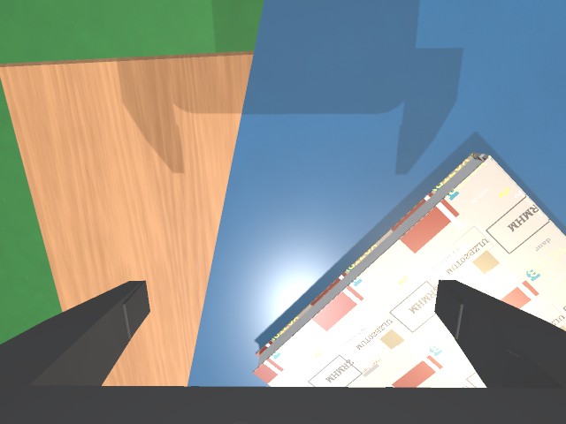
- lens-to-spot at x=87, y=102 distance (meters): 0.163
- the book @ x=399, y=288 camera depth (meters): 0.168
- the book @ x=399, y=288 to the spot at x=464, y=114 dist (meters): 0.094
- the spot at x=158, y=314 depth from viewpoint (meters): 0.197
